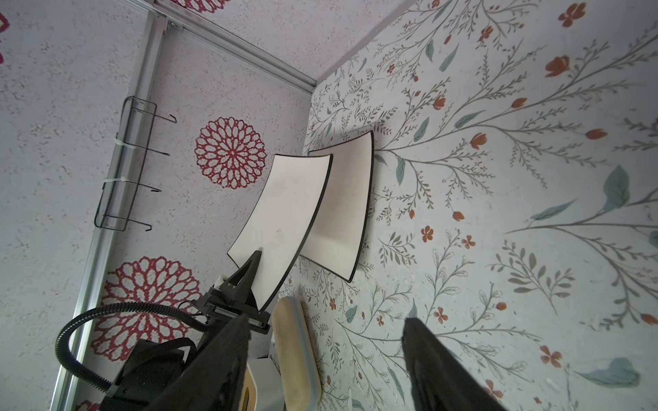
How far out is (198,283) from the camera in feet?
1.796

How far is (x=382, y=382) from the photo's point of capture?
279 millimetres

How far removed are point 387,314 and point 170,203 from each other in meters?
0.501

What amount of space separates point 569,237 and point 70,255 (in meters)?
0.716

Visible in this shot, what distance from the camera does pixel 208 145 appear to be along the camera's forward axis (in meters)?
0.557

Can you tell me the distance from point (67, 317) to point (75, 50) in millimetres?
471

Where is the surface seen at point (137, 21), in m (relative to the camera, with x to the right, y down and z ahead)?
(-0.397, -0.351, 0.479)

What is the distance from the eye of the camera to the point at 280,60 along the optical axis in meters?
0.616

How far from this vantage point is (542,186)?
7.31 inches

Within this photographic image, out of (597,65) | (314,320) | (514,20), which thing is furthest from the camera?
(314,320)

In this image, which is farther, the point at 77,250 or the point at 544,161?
the point at 77,250

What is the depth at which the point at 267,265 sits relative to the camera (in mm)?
351

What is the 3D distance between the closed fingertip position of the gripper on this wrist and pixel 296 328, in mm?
370

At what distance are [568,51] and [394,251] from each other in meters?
0.236

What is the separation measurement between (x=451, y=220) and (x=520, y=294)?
8.1 centimetres

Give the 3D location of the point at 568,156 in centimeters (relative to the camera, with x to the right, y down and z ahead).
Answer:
(18.5, -3.1, 17.6)

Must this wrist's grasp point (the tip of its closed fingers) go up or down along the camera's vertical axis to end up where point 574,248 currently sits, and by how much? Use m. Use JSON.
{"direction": "up", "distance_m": 0.018}

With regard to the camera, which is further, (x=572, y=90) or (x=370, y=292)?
(x=370, y=292)

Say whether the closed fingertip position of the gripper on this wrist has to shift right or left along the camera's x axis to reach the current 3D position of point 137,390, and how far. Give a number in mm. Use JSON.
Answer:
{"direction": "left", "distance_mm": 215}

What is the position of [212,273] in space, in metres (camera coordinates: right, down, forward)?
(-0.281, 0.169, 0.563)

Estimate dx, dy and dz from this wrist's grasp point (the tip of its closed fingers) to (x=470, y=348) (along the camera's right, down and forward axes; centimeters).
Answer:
(13.0, 7.5, 11.3)

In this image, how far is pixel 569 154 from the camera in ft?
0.576

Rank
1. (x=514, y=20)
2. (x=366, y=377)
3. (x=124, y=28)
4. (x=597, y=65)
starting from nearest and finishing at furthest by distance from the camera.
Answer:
1. (x=597, y=65)
2. (x=514, y=20)
3. (x=366, y=377)
4. (x=124, y=28)

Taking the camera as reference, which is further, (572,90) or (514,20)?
(514,20)

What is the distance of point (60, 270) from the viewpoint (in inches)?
16.76

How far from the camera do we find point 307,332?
1.391ft

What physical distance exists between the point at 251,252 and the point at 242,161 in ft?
0.914
